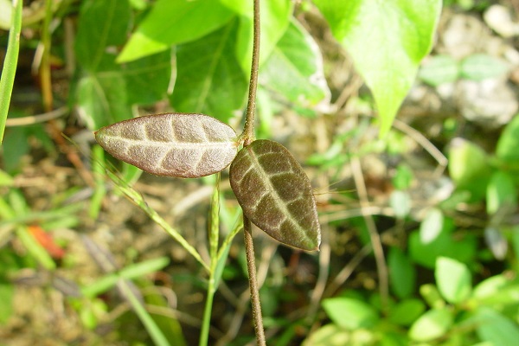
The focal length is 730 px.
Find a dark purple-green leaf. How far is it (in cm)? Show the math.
Position in the image: (171, 144)
Edges: (95, 137), (235, 148)
Size in pixels = √((235 − 95)² + (148 − 137)²) = 140 px
True size ≈ 3.0 cm
Depth = focal length × true size / size in pixels = 730 × 3.0 / 140 = 15.6 cm
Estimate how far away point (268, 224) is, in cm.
15.0
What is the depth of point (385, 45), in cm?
20.2
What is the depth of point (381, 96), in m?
0.200
